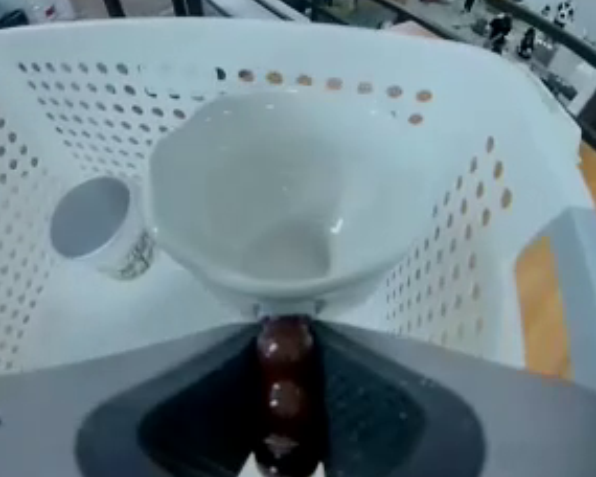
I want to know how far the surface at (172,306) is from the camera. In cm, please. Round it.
That's 28 centimetres.
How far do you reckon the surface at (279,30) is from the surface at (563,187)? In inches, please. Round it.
approx 5 inches
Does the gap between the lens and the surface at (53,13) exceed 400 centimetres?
no
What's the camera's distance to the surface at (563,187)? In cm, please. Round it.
9 centimetres, roughly.
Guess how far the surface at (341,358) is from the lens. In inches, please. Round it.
Roughly 4 inches from the viewpoint.
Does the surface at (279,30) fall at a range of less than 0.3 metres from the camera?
yes
